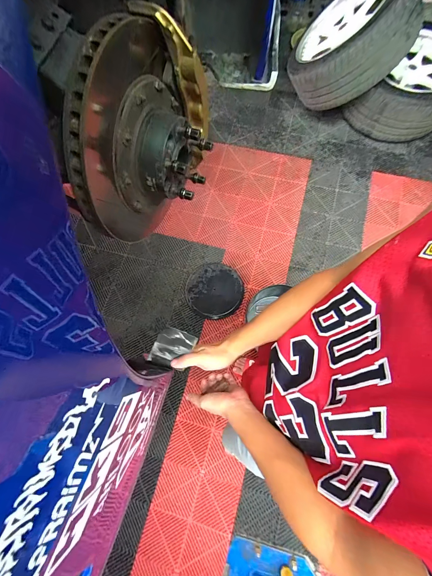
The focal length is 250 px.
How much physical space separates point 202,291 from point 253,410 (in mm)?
1013

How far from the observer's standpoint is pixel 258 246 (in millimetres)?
1552

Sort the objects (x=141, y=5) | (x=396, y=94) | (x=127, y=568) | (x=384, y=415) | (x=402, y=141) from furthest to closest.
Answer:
(x=402, y=141), (x=396, y=94), (x=127, y=568), (x=141, y=5), (x=384, y=415)

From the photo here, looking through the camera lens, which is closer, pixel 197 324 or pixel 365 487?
pixel 365 487

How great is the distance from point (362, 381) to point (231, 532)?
4.364 ft

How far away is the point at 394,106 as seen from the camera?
1483 mm

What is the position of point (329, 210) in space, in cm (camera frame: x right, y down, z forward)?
(71.1, -48.7, 159.3)

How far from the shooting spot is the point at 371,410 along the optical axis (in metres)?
0.243

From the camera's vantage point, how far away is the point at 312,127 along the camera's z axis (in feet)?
5.707

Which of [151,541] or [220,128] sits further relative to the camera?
[220,128]

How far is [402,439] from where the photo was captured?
0.675ft

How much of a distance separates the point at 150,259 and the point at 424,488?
1498mm

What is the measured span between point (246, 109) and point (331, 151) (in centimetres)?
68.1

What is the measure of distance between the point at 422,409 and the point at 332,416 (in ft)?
0.360

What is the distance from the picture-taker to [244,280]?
1.484 meters

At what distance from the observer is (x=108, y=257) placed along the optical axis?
1488mm

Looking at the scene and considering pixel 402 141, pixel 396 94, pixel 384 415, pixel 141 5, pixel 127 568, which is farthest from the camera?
pixel 402 141

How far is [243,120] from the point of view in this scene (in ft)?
6.131

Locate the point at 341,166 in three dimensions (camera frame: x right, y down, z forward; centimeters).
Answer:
(81.3, -79.2, 165.8)

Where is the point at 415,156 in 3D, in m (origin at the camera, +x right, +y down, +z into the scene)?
(1.279, -0.842, 1.639)

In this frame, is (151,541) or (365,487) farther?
(151,541)

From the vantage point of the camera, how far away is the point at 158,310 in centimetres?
146.0

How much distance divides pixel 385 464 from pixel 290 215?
5.018ft
